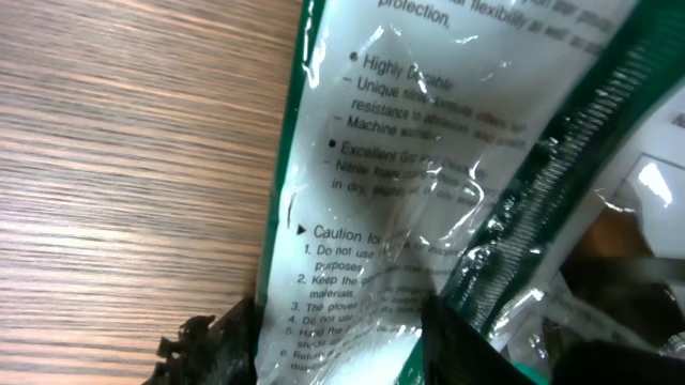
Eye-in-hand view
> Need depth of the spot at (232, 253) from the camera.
9 centimetres
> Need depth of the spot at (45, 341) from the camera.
9 centimetres
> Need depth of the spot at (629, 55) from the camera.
8 centimetres
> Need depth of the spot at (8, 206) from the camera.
8 centimetres
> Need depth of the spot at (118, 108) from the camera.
7 centimetres
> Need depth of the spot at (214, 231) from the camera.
9 centimetres
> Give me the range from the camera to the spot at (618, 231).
9 centimetres
